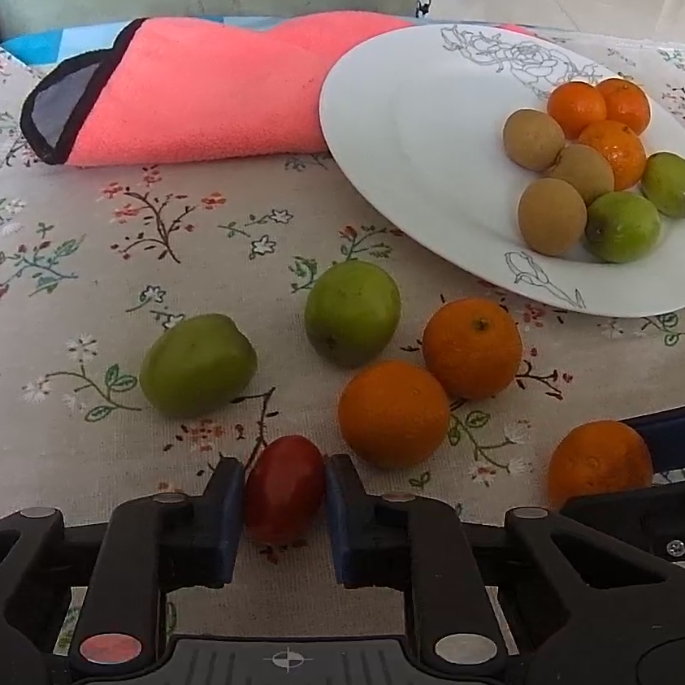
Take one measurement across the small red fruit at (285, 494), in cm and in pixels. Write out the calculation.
Actual span ≈ 3.0 cm
Edge pixels: (285, 436), (285, 547)
Span in pixels = 547 - 436 = 111 px
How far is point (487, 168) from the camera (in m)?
0.251
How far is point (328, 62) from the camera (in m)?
0.282
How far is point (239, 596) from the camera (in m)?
0.153
